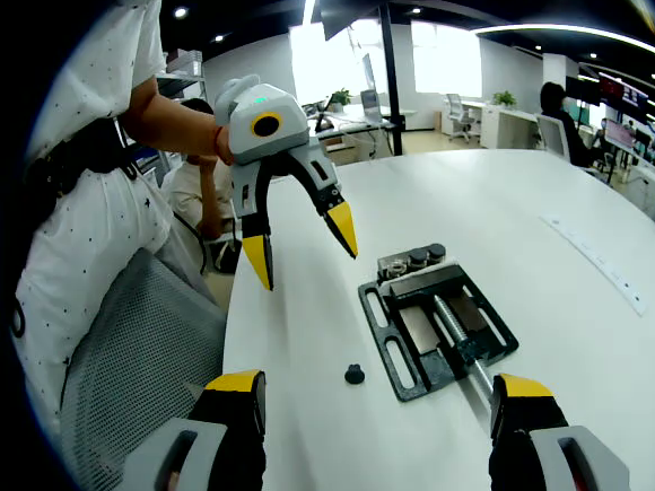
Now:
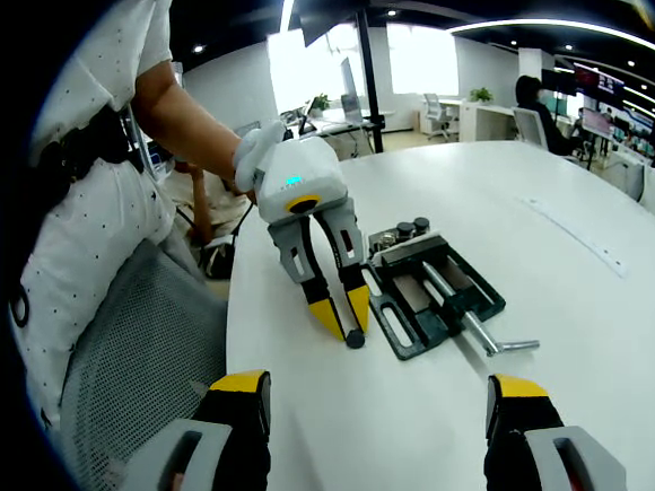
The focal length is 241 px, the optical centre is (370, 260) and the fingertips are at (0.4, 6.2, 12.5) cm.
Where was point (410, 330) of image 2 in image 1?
[413, 370]
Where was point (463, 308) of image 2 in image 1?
[472, 357]
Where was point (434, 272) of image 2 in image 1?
[445, 309]
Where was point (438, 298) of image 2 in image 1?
[448, 337]
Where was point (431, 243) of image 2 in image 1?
[447, 273]
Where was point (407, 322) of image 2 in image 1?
[411, 361]
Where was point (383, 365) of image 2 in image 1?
[383, 403]
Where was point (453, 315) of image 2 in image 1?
[461, 362]
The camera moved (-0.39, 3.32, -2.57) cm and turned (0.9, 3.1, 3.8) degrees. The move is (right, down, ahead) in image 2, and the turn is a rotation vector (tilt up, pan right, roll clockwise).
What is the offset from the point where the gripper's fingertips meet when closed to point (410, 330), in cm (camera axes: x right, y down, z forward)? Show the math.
Same point in image 1: (413, 370)
Lens distortion: too large to triangulate
Depth by eye ≈ 23.3 cm
Right of the camera ≈ 4.0 cm
Down from the camera ≈ 7.0 cm
Offset = (right, down, depth) - fingertips = (4.0, 7.0, 23.3) - (0.4, 6.2, 12.5) = (3.6, 0.8, 10.8) cm
Would the fingertips close on that exact spot? no
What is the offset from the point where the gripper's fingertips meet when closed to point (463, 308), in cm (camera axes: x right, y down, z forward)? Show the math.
Same point in image 1: (472, 357)
Lens distortion: too large to triangulate
Depth by eye ≈ 20.4 cm
Right of the camera ≈ 8.5 cm
Down from the camera ≈ 4.3 cm
Offset = (right, down, depth) - fingertips = (8.5, 4.3, 20.4) - (0.4, 6.2, 12.5) = (8.1, -1.9, 7.9) cm
Would the fingertips close on that exact spot? no
